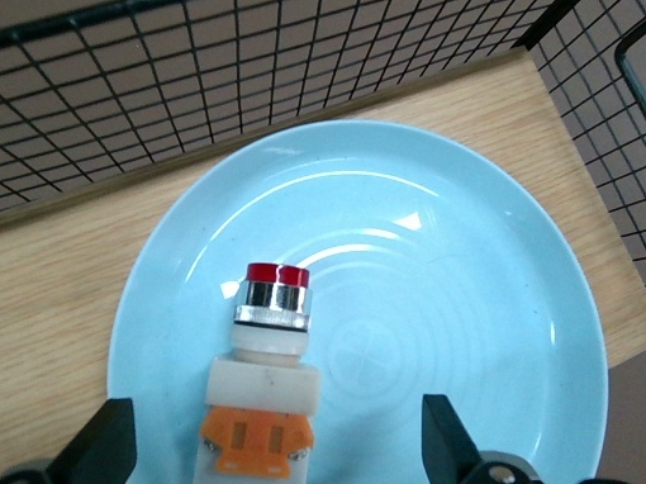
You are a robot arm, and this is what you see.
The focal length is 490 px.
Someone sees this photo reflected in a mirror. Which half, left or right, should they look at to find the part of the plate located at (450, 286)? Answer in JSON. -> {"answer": "left"}
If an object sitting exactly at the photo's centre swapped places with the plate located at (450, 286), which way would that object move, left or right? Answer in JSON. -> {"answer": "right"}
